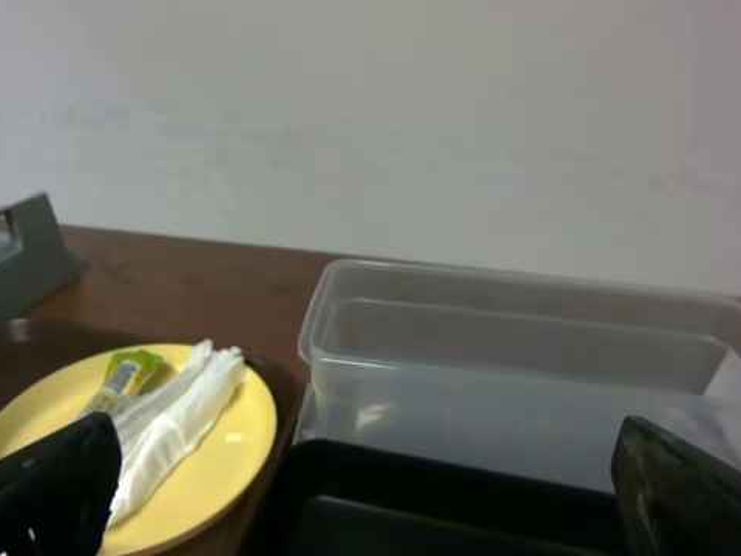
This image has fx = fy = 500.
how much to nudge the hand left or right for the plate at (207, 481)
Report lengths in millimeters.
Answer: 99 mm to the left.
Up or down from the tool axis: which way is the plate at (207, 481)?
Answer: Down.
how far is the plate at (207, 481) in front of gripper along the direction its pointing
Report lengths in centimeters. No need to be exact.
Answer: 17 cm.
